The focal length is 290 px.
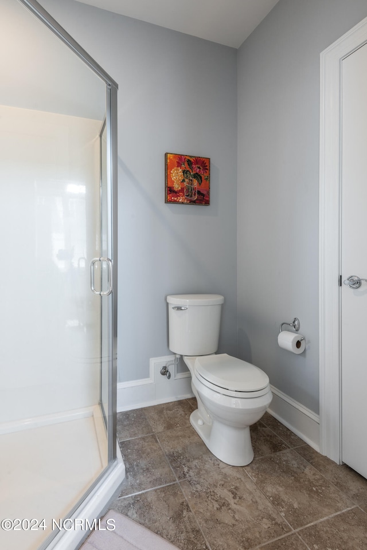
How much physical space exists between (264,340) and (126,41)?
7.28 feet

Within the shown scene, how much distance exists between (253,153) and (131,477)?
6.93ft

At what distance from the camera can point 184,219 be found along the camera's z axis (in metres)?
2.13

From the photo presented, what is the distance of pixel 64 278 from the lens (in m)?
1.48

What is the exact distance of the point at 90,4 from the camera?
72.7 inches

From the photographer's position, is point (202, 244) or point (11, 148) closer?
point (11, 148)

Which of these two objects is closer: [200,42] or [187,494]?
[187,494]

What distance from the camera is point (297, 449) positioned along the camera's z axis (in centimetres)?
158

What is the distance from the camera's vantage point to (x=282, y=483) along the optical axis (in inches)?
52.4

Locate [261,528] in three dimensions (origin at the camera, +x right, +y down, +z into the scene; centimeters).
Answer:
(30, 97, 111)

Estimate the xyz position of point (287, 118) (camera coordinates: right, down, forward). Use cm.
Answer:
(63, -94, 175)

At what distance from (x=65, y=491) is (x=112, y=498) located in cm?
21

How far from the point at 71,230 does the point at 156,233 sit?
27.2 inches

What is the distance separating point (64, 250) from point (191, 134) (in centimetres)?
130

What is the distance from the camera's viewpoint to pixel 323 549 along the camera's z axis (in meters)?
1.03

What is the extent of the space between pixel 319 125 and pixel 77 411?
6.50 ft

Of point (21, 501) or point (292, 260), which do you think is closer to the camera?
point (21, 501)

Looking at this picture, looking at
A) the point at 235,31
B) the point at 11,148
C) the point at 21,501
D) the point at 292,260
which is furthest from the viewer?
the point at 235,31

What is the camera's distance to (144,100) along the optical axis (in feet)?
6.54

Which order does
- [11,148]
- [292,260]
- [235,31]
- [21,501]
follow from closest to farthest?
[21,501] → [11,148] → [292,260] → [235,31]

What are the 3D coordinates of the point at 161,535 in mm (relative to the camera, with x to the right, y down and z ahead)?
(-80, 974, 1084)

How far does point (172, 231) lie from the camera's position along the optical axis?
2.10 m

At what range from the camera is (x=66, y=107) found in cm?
145
